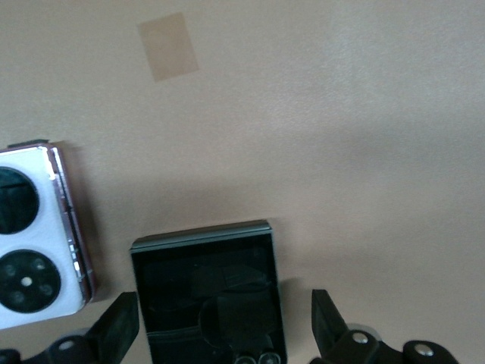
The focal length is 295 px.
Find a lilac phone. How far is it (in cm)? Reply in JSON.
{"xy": [34, 243], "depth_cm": 14.0}
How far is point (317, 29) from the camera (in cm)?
15.2
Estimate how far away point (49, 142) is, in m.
0.148
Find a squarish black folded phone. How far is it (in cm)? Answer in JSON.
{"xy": [208, 291], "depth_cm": 15.0}
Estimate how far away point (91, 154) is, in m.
0.152
